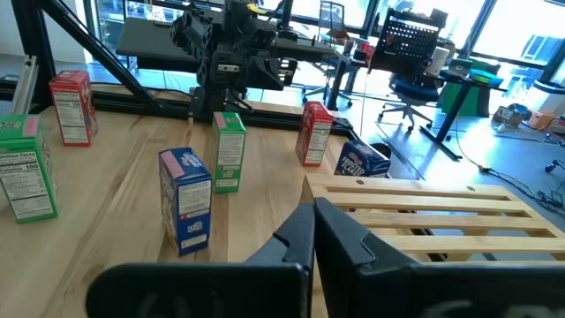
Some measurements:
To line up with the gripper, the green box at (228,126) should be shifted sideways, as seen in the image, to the right.
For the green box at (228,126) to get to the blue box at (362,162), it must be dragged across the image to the right.
